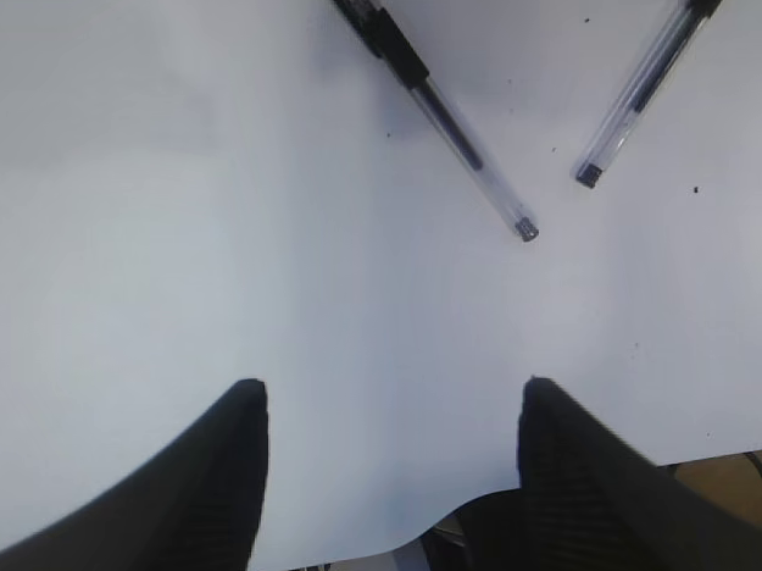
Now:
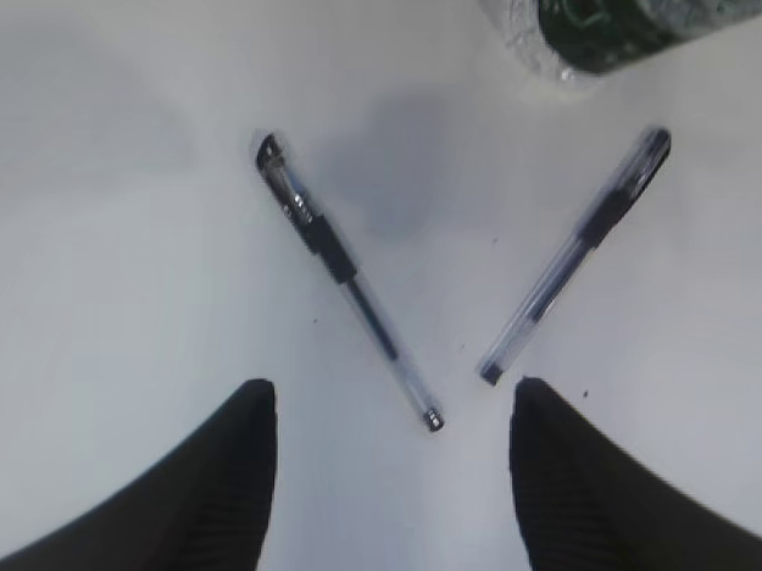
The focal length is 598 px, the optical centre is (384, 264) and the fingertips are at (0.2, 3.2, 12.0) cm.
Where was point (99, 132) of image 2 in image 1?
out of view
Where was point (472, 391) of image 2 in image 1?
[568, 193]
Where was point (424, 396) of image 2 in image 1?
[514, 206]
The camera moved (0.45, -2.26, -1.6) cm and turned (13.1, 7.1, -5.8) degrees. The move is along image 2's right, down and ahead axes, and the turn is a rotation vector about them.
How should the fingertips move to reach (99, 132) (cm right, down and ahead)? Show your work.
In image 1: out of view, so can't triangulate
Estimated depth: about 23.8 cm
Right of the camera: about -11.2 cm
Down from the camera: about -5.2 cm
From the fingertips = (right, down, depth) - fingertips = (-11.2, -5.2, 23.8) - (0.2, 3.2, 12.0) = (-11.4, -8.4, 11.8) cm
Would closing now pinch that exact spot? no
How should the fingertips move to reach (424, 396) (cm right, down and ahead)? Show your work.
In image 1: (514, 206)
Lens distortion: small
With the camera's turn undone = (514, 206) rotated by (-13.1, -7.1, 5.8) degrees = (437, 353)
Parallax in y = 353 - 396 = -43 px
Pixels from centre = 353 - 264 = 89 px
Depth = (focal length * move down - pixels from centre * move ahead) / parallax = (598 * (-2.26) - 89 * (-1.6)) / (-43) = (-1351.48 - (-142.4)) / (-43) = -1209.08 / (-43) = 28.1 cm
Right of the camera = (x - centre x) * depth / focal length = (424 - 384) * 28.1 / 598 = 1.9 cm
Down from the camera = (y - centre y) * depth / focal length = (396 - 264) * 28.1 / 598 = 6.2 cm
From the fingertips = (right, down, depth) - fingertips = (1.9, 6.2, 28.1) - (0.2, 3.2, 12.0) = (1.7, 3.0, 16.1) cm
Would closing now pinch that exact spot? no
